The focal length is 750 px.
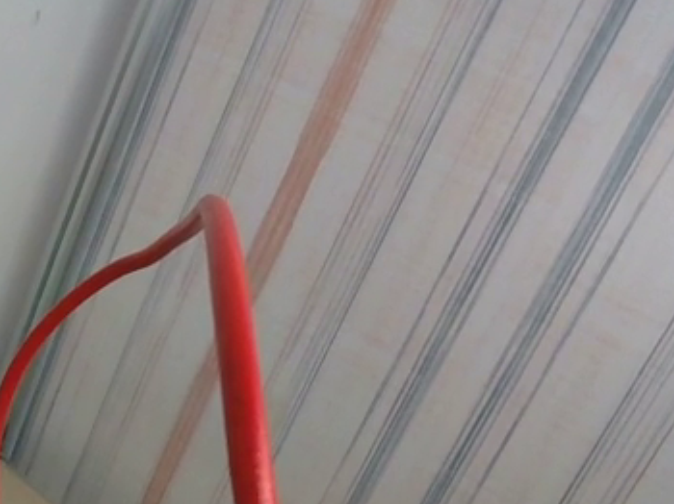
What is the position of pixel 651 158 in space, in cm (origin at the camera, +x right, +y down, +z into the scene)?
(29.0, -8.4, 72.4)

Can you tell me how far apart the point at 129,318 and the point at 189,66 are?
31.5cm

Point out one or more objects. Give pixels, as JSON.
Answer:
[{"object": "red cable", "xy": [245, 445]}]

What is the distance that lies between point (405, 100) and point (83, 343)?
0.506 meters

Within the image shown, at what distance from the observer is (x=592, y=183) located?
29.21 inches

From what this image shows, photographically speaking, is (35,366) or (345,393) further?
(35,366)

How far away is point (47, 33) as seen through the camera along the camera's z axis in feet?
2.832

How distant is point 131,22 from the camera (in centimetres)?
92.3

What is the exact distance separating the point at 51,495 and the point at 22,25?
597 mm

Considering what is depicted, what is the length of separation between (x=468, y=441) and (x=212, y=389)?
307 mm

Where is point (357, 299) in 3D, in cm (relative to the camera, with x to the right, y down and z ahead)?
(2.1, 5.3, 82.2)

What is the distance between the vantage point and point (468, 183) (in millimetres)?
783

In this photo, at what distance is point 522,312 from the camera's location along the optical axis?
75.9 centimetres

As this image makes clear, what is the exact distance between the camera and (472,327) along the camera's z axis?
0.775 meters

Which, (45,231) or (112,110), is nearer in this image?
(112,110)

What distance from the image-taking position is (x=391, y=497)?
0.797 metres

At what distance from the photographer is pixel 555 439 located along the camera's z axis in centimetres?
74.2

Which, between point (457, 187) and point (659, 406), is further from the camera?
point (457, 187)
